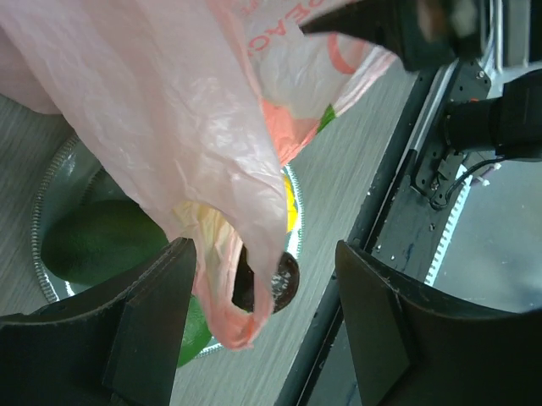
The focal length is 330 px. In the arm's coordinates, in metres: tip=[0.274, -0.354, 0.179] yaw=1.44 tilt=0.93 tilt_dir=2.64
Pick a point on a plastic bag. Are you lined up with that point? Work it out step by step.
Plastic bag: pixel (195, 143)
Going straight down, the gripper lands at: (264, 245)
Gap right in the image ≈ -0.035 m
Gap up in the image ≈ 0.041 m
Image right, in the arm's axes = (cos(yaw), sin(yaw)) = (cos(1.44), sin(1.44)) = (0.130, 0.991)
Image up, in the arm's axes = (-sin(yaw), cos(yaw)) = (-0.991, 0.130)
Move = gap right × image right + gap up × image up = -0.035 × (0.130, 0.991) + 0.041 × (-0.991, 0.130) = (-0.045, -0.029) m
Goal = tip + move = (0.274, -0.354) + (-0.045, -0.029) = (0.229, -0.383) m
Length of the move = √((-0.045)² + (-0.029)²) = 0.054 m
Lined up (within 0.02 m)? 0.054 ≥ 0.02, so no
